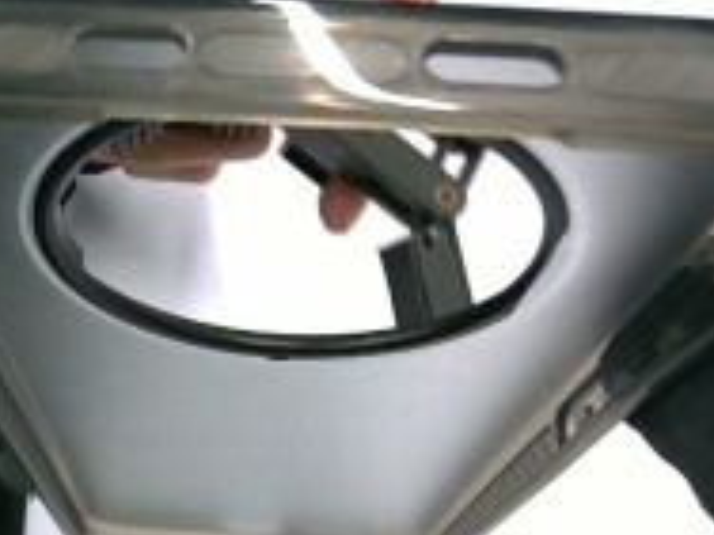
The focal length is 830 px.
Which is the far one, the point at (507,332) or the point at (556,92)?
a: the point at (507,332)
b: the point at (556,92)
a
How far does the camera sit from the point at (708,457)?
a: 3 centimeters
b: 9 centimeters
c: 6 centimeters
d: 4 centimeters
b
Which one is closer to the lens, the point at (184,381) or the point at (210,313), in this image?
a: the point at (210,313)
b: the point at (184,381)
b
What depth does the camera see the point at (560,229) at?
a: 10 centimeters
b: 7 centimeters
b
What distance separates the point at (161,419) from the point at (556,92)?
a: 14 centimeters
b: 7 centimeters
b
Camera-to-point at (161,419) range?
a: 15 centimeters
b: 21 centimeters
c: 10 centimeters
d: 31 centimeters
c
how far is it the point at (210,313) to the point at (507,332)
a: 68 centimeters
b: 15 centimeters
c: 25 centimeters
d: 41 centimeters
c
